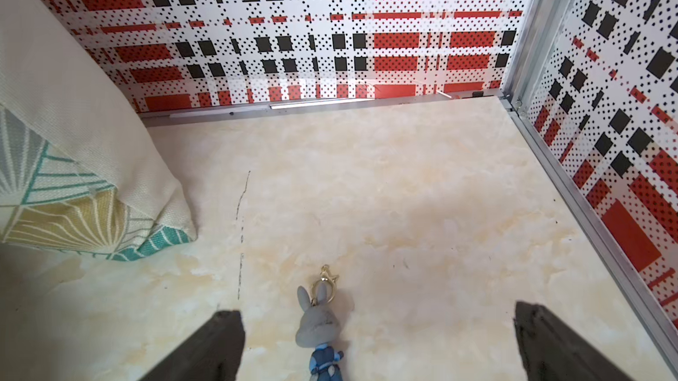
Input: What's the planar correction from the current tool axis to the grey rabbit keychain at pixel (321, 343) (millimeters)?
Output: left: 44 mm, down: 133 mm
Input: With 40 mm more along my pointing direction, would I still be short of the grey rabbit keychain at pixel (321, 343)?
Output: yep
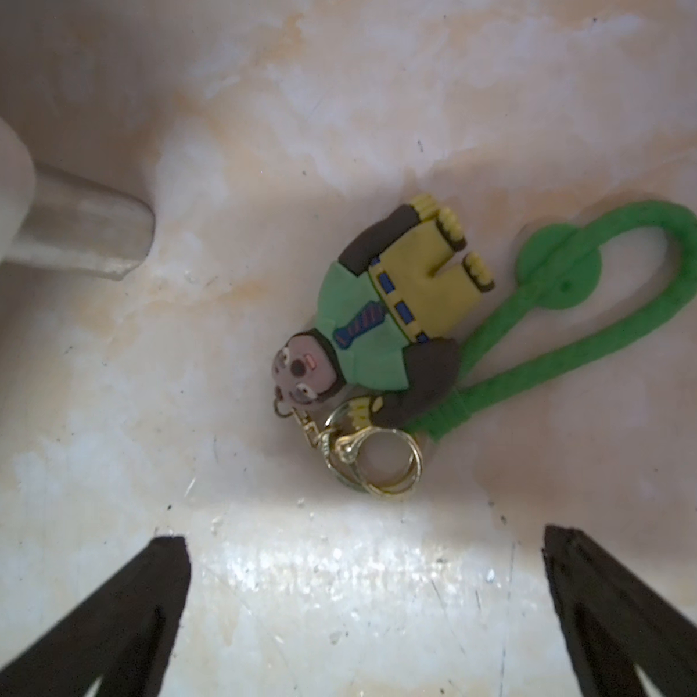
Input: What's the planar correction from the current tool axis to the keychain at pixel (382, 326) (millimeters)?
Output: right: 4 mm, up: 46 mm
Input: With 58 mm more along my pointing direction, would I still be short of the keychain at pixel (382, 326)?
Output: nope
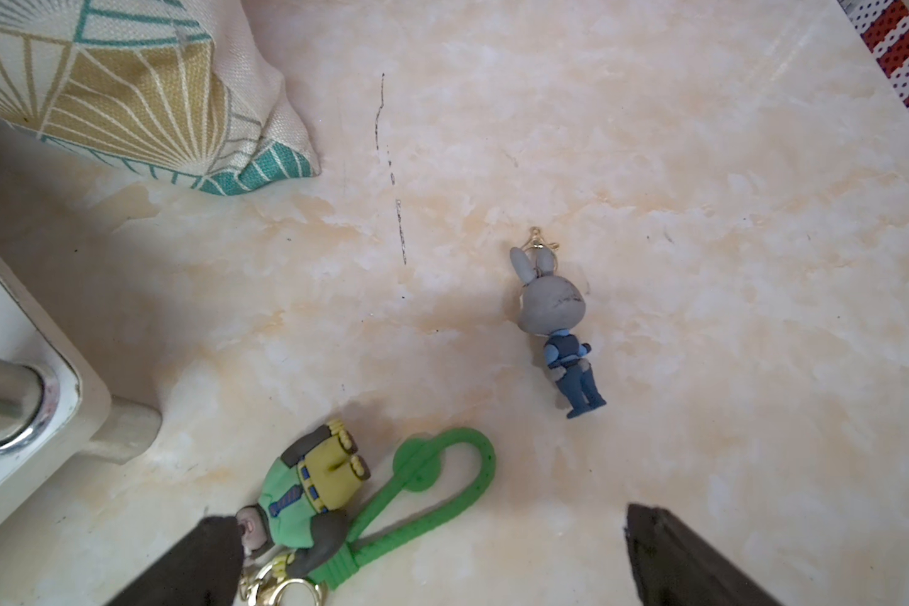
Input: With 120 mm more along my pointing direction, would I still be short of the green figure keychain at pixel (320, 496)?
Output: nope
